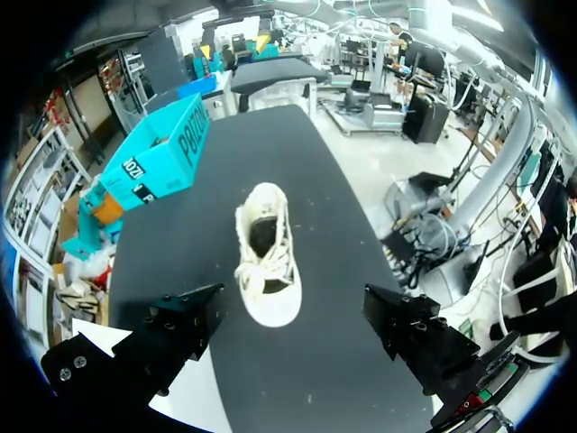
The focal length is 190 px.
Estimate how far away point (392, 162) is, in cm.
161.1
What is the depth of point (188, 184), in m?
0.452
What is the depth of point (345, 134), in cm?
181.4
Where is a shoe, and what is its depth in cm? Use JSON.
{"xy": [267, 261], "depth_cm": 25.8}
